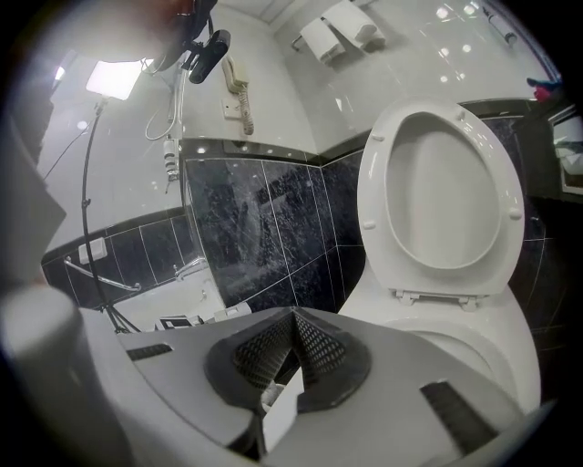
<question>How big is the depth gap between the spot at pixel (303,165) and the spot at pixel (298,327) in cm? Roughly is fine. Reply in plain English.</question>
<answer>The depth of the spot at pixel (303,165) exceeds that of the spot at pixel (298,327) by 46 cm.</answer>
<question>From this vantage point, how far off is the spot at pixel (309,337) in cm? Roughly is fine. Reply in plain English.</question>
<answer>From the viewpoint of this photo, the spot at pixel (309,337) is 8 cm away.</answer>
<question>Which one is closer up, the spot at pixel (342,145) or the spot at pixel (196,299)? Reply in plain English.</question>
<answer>Comparing the spot at pixel (342,145) with the spot at pixel (196,299), the nearer to the camera is the spot at pixel (342,145).</answer>
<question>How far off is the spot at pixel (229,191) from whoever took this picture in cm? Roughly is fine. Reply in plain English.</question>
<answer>Measured from the camera, the spot at pixel (229,191) is 35 cm away.</answer>
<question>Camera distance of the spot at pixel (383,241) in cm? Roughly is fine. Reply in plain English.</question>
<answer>The spot at pixel (383,241) sits 26 cm from the camera.</answer>
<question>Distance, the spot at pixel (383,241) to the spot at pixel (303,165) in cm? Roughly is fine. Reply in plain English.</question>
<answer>From the spot at pixel (383,241) to the spot at pixel (303,165) it is 46 cm.</answer>
